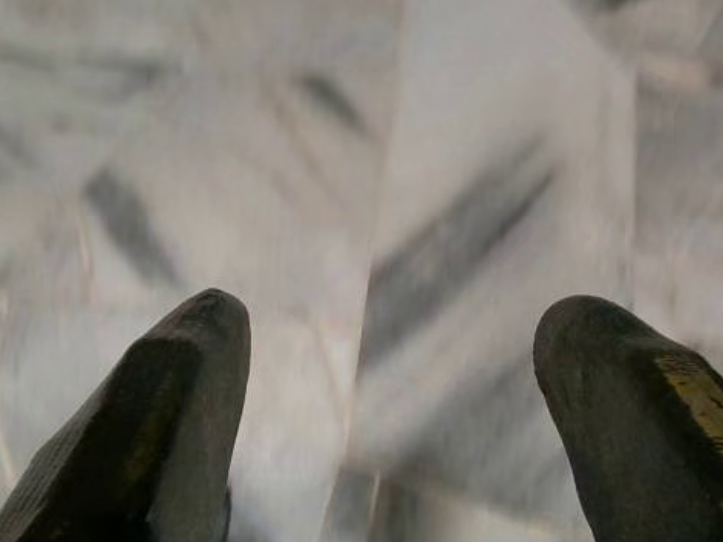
**Question:** the point at 282,270 further from lens than the point at 497,62
**Answer:** Nope.

**Question:** The point at 284,167 is how far from the point at 497,62?
**Answer:** ~329 millimetres

**Question:** What distance separates the point at 403,115 from the point at 251,521?
**Answer:** I get 527 millimetres.

**Question:** quick q: the point at 284,167 under 300 millimetres from the cam?
**Answer:** Nope.

**Question:** Give me the depth of the point at 251,521.
**Answer:** Depth: 657 millimetres.

